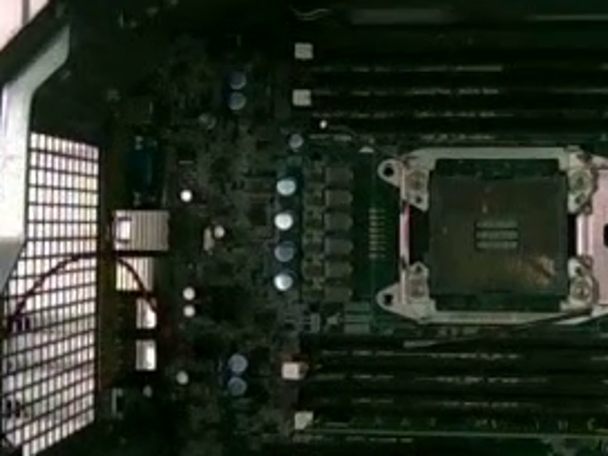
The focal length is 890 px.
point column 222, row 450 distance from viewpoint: 39.3 centimeters.
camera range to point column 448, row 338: 37.3 centimeters.
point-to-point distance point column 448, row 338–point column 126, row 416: 13.8 centimeters.
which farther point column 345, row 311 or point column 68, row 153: Point column 345, row 311.
